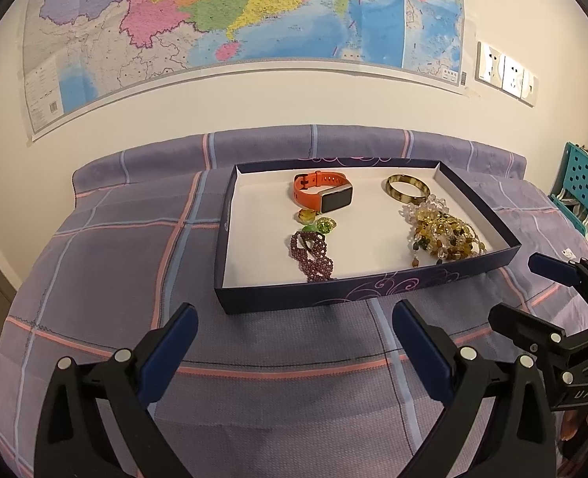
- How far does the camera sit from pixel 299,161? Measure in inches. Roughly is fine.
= 11
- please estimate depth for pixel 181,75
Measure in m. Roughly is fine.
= 0.28
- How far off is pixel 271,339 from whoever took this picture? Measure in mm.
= 155
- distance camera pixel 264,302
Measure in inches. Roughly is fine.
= 6
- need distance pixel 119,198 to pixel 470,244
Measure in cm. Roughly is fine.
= 44
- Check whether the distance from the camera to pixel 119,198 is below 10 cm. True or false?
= false
